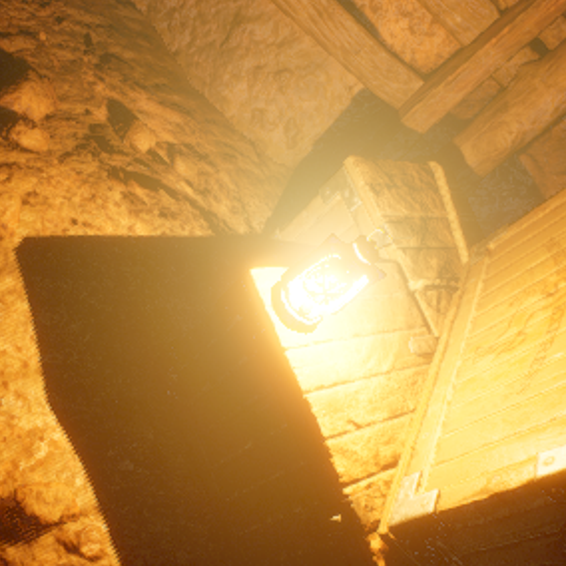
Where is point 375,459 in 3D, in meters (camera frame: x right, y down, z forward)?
(0.36, 0.69, 2.43)

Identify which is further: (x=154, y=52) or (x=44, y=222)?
(x=154, y=52)

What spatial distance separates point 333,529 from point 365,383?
62 cm

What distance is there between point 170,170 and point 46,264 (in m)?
1.21

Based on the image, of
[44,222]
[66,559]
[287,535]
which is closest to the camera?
[66,559]

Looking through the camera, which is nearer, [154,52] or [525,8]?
[525,8]

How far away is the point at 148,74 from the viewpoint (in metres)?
4.46

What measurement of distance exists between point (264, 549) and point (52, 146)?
2.34 m

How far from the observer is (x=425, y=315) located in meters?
3.21

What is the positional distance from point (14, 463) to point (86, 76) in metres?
2.59

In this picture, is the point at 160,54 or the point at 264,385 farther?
the point at 160,54

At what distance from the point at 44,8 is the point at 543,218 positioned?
313 cm

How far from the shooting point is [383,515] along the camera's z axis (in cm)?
227

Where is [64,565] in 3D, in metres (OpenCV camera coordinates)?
(-0.86, 1.10, 2.29)

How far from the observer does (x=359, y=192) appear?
3.48m

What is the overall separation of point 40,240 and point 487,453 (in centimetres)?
216

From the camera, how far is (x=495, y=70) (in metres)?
4.10

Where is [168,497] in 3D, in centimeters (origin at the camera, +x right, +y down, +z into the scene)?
(-52, 96, 270)

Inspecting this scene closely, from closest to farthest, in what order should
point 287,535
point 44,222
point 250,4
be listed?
point 287,535 < point 44,222 < point 250,4

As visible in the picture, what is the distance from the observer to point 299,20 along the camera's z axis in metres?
4.23

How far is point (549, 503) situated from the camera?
1.88 metres

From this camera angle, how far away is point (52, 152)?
3425mm

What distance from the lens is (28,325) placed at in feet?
9.00
